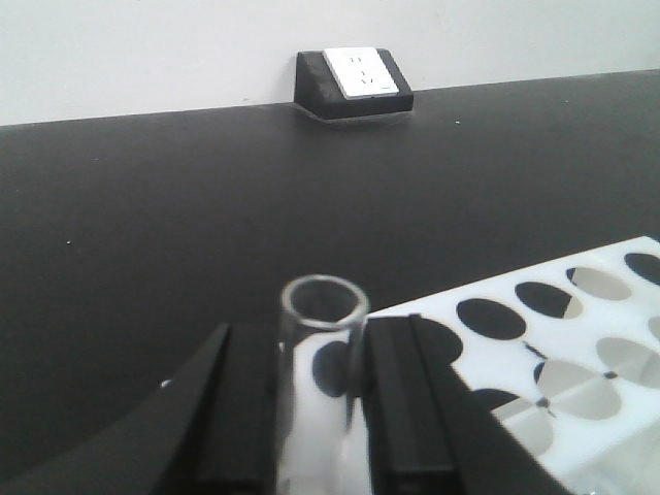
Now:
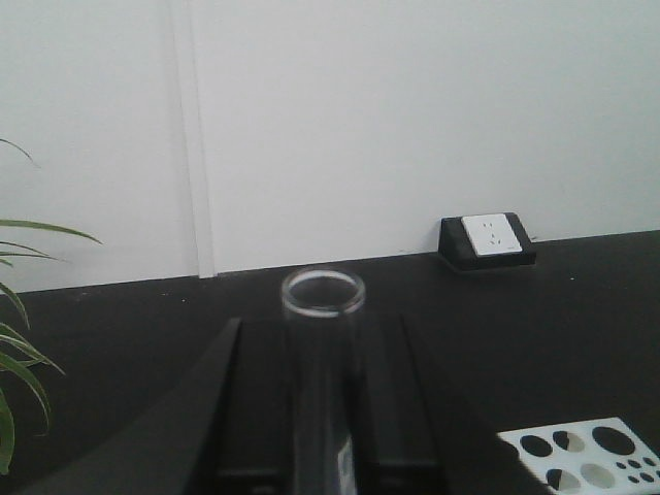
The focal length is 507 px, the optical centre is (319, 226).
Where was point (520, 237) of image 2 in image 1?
[395, 77]
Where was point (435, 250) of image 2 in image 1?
[290, 98]
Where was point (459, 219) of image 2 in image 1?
[320, 52]
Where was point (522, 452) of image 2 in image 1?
[520, 314]
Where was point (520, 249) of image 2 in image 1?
[396, 89]
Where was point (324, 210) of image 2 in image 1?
[121, 28]
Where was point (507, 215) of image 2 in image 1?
[378, 50]
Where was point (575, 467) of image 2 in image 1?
[629, 328]
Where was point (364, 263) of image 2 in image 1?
[197, 117]
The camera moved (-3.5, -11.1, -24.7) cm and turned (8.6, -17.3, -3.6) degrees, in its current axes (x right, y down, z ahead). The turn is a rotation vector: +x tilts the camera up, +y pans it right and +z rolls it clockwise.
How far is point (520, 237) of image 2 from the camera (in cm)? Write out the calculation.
Same point in image 1: (395, 77)
Lens distortion: small
Corrected for the turn = (395, 77) rotated by (-8.6, 17.3, 3.6) degrees = (567, 157)
Disparity in y = 157 − 237 = -80 px
Pixels from centre = 157 − 226 = -69 px
Depth = (focal length × move down − pixels from centre × move ahead) / disparity = (507 × (-11.1) − (-69) × (-24.7)) / (-80) = (-5627.7 − 1704.3) / (-80) = -7332 / (-80) = 91.7 cm
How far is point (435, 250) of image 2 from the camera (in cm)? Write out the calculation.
Same point in image 1: (290, 98)
Lens distortion: small
Corrected for the turn = (290, 98) rotated by (-8.6, 17.3, 3.6) degrees = (450, 178)
Disparity in y = 178 − 250 = -72 px
Pixels from centre = 178 − 226 = -48 px
Depth = (focal length × move down − pixels from centre × move ahead) / disparity = (507 × (-11.1) − (-48) × (-24.7)) / (-72) = (-5627.7 − 1185.6) / (-72) = -6813.3 / (-72) = 94.6 cm
